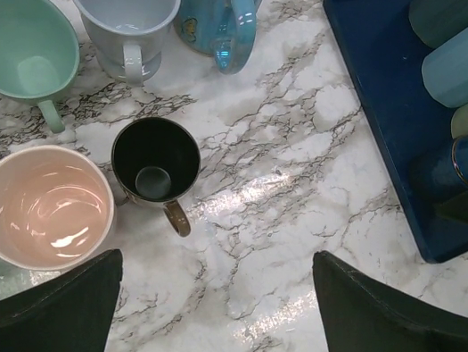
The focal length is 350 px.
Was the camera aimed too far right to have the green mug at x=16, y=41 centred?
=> yes
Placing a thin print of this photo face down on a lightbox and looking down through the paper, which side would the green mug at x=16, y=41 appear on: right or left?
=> right
